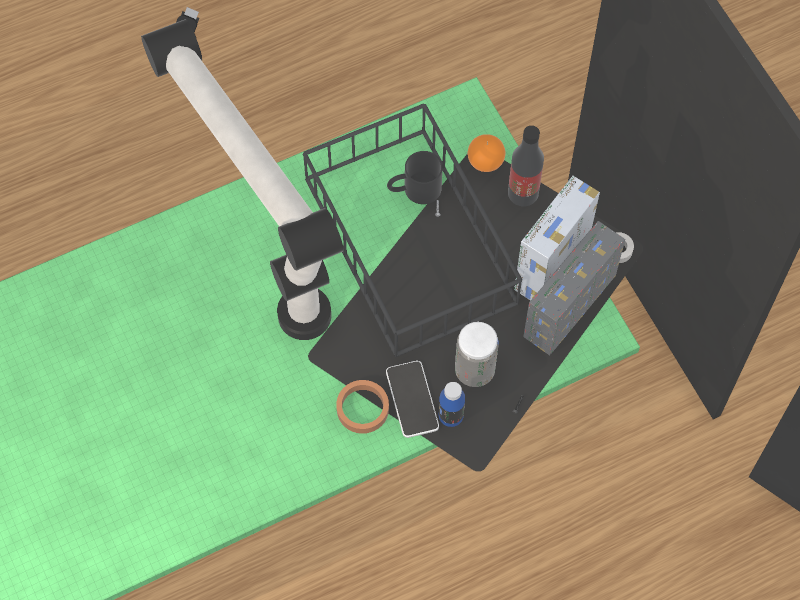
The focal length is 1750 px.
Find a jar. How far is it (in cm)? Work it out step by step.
Pixel: (476, 354)
Opposite edges: (456, 351), (496, 356)
Apparent span = √((496 - 456)² + (356 - 351)²) = 40 px
Physical span ≈ 7.1 cm
Depth = focal length · physical span / apparent span = 1750 · 7.1 / 40 = 310.6 cm
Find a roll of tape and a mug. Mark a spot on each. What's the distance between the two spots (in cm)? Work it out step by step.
Roll of tape: pixel (357, 387), depth ≈ 320.1 cm
Mug: pixel (420, 178), depth ≈ 339.7 cm
Gap across the image ≈ 41.4 cm
Depth gap = 339.7 - 320.1 = 19.6 cm
Straight-line distance = √(gap across the image² + depth gap²) = √(41.4² + 19.6²) = 45.8 cm
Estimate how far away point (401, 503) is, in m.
3.85
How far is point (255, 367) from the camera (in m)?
3.23
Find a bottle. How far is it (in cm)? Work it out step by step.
Pixel: (526, 169)
Opposite edges: (511, 163), (542, 168)
Apparent span = √((542 - 511)² + (168 - 163)²) = 31 px
Physical span ≈ 6.0 cm
Depth = focal length · physical span / apparent span = 1750 · 6.0 / 31 = 338.7 cm
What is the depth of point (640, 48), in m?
3.41
